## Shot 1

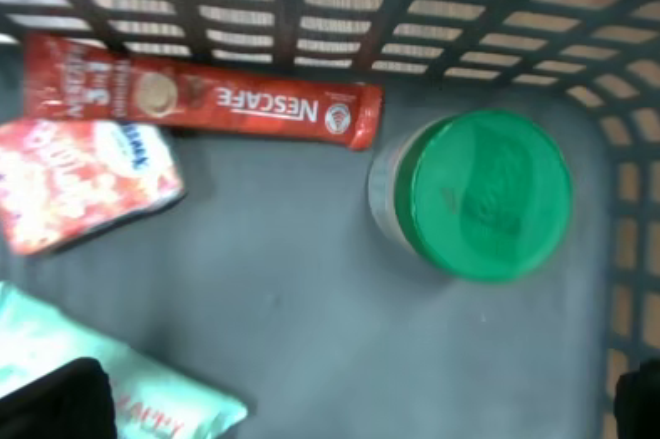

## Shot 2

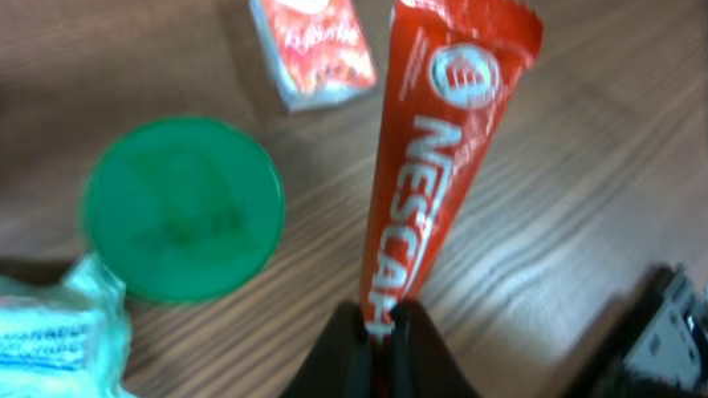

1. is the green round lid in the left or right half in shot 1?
right
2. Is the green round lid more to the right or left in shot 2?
left
